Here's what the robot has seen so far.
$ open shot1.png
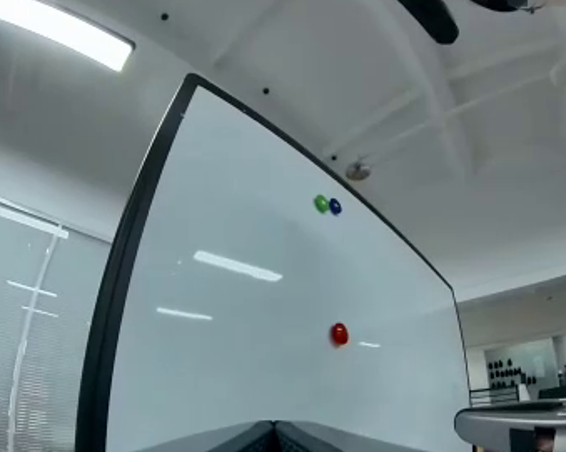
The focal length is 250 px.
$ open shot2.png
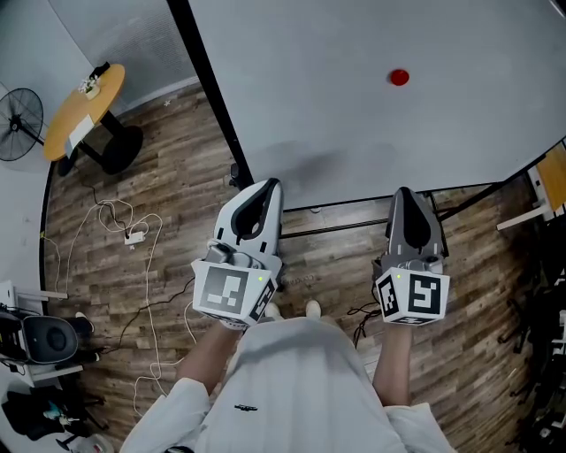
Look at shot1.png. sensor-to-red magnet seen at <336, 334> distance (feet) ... 1.0
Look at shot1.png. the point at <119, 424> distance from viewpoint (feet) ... 0.4
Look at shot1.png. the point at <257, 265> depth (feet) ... 0.9
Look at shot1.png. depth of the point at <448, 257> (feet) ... 9.8
